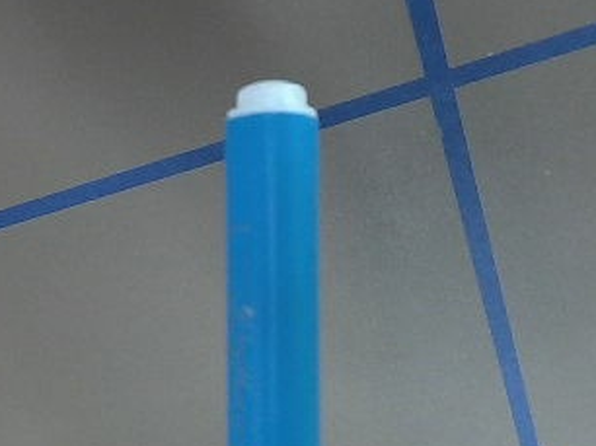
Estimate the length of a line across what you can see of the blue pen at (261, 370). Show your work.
True size ≈ 1.3 cm
Opposite edges: (229, 371), (318, 370)
Apparent size = √((318 − 229)² + (371 − 370)²) = 89 px
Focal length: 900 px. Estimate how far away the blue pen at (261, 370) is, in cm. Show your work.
Distance = focal length × true size ÷ apparent size = 900 × 1.3 ÷ 89 = 13.1 cm
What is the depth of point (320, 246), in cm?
43.4
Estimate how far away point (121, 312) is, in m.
0.46
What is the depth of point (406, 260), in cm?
44.1
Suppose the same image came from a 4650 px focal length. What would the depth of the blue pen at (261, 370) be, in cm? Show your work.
Distance = focal length × true size ÷ apparent size = 4650 × 1.3 ÷ 89 = 67.9 cm
